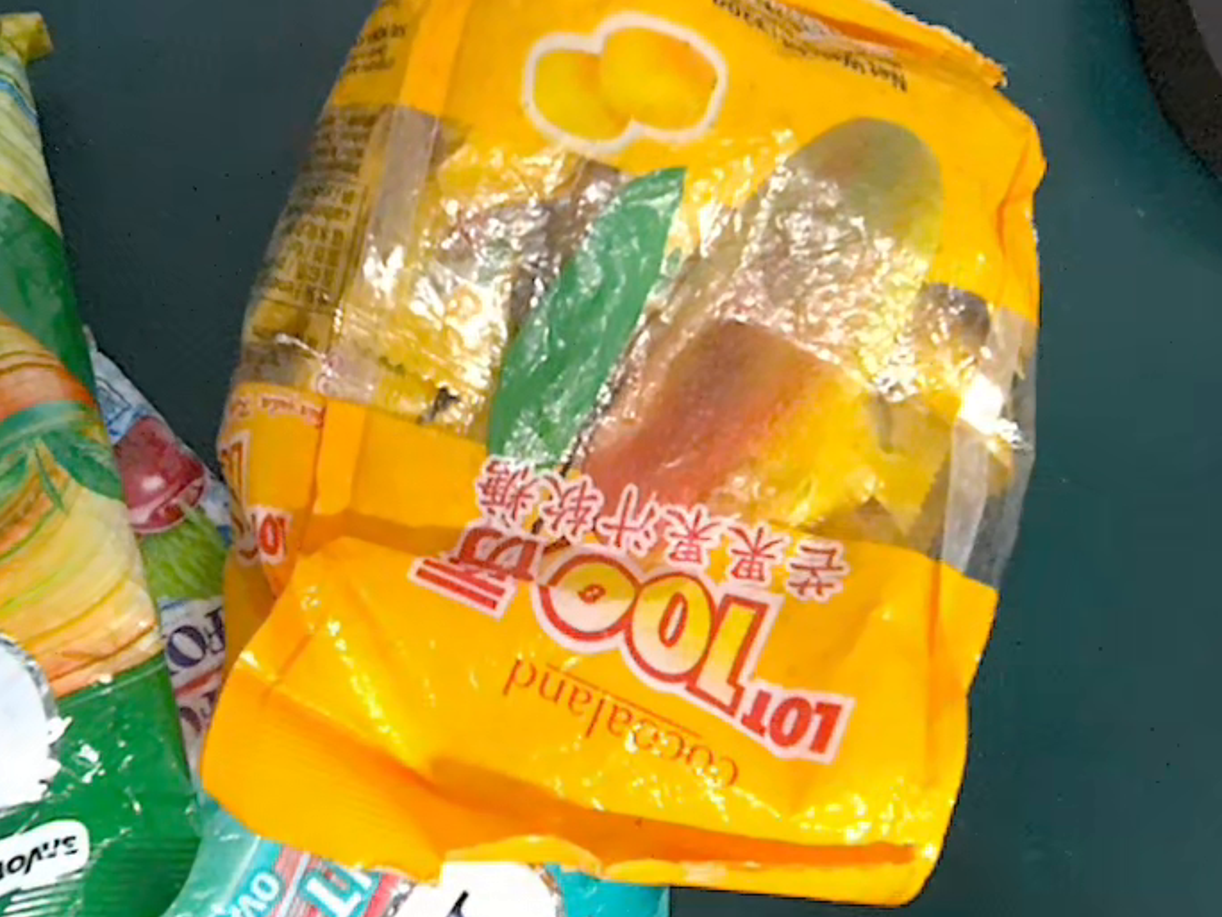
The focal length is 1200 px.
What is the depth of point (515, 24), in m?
0.200
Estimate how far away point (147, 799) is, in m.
0.198
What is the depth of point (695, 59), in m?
0.203
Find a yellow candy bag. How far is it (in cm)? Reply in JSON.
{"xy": [629, 395], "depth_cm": 21.6}
